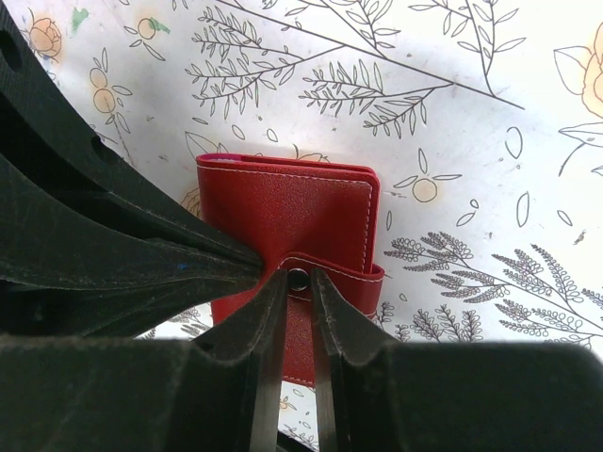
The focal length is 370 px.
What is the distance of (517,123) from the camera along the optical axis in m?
0.123

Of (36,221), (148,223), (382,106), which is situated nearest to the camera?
(36,221)

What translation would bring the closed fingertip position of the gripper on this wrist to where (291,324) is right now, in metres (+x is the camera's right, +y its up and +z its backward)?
(-0.003, -0.024, -0.020)

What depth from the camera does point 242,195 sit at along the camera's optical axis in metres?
0.148

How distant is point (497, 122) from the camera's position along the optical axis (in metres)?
0.125

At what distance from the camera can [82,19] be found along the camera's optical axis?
6.36 inches

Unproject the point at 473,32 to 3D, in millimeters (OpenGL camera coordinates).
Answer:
(55, 64, -118)

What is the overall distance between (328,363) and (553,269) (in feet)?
0.375

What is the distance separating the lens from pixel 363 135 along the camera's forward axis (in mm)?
141

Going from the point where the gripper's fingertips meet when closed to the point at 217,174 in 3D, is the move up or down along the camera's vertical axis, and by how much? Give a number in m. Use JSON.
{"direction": "up", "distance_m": 0.042}

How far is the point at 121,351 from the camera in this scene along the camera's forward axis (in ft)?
0.109

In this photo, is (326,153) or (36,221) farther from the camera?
(326,153)

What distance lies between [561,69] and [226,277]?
130 mm

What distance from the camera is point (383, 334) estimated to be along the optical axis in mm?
84

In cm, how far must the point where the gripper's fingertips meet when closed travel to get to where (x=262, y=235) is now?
2.3

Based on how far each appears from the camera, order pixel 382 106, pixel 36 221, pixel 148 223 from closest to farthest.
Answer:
pixel 36 221, pixel 148 223, pixel 382 106

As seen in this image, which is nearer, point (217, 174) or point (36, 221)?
point (36, 221)

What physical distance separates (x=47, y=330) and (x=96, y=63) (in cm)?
12.5

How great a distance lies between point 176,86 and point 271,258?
3.34 inches

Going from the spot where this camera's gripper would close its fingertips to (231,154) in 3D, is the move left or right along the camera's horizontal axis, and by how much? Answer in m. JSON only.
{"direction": "left", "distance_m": 0.029}

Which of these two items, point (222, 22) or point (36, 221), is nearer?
point (36, 221)

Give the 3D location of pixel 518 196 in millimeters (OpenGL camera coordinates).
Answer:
(78, 12, -131)

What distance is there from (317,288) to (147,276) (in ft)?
0.171

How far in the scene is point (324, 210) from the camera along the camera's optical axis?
0.141m

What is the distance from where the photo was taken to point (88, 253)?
84 millimetres

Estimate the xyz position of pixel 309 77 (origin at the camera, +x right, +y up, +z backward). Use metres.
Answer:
(0.003, 0.058, -0.140)

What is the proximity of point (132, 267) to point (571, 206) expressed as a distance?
14.3 centimetres
